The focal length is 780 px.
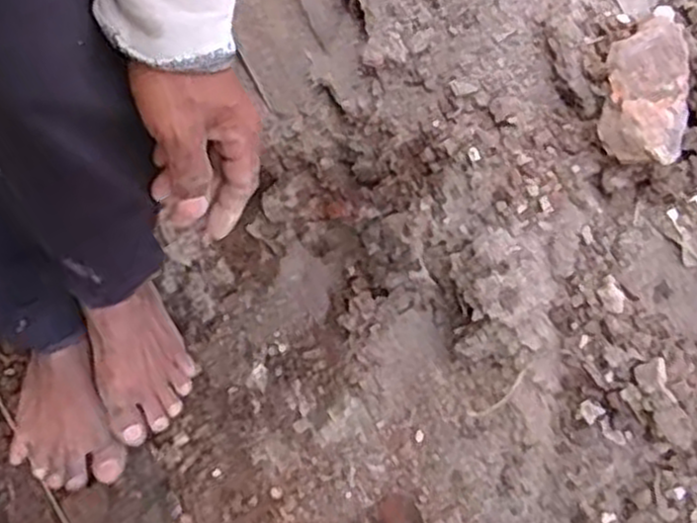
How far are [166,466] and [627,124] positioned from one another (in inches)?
22.35

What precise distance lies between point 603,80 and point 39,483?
2.140ft

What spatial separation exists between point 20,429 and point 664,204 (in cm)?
65.5

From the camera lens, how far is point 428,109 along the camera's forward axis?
658 millimetres

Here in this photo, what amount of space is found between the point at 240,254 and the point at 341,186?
139 mm

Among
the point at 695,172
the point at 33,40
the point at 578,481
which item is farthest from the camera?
the point at 578,481

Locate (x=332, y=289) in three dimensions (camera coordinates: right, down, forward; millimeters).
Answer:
(-13, 24, 781)

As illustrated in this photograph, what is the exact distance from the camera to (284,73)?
72.6 cm

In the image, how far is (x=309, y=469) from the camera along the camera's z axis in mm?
782

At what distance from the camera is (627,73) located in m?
0.567

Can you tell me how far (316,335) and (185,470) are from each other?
0.196 m

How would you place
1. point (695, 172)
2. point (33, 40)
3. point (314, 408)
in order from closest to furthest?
point (33, 40) < point (695, 172) < point (314, 408)

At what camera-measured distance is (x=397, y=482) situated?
2.413 ft

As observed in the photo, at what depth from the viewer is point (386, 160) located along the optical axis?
0.689m

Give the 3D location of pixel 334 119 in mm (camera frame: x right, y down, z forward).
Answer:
(-12, -134, 719)

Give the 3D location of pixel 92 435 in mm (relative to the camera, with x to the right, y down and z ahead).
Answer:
(-253, 168, 839)

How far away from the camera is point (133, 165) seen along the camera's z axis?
0.513 m

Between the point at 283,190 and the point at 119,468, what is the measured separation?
32.2 cm

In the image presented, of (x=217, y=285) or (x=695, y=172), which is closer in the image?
(x=695, y=172)

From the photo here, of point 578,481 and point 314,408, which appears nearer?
point 578,481

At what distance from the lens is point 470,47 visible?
0.630 metres

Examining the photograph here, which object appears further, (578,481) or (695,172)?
(578,481)

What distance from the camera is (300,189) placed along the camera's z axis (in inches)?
30.35
